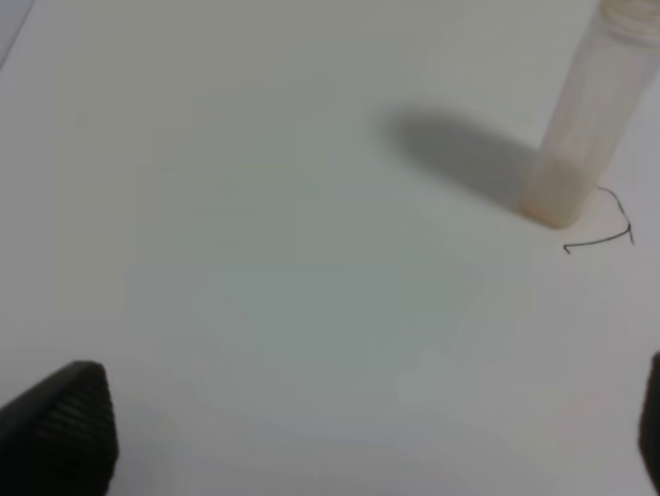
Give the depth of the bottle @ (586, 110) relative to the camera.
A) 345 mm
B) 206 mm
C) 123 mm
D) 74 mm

A) 345 mm

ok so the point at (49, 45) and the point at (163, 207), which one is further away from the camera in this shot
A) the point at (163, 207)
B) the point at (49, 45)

B) the point at (49, 45)

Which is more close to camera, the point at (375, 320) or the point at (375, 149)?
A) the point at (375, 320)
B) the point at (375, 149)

A) the point at (375, 320)

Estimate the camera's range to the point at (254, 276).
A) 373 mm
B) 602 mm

A) 373 mm

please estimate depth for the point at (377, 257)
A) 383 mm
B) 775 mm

A) 383 mm

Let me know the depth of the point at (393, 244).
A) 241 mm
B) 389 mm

B) 389 mm

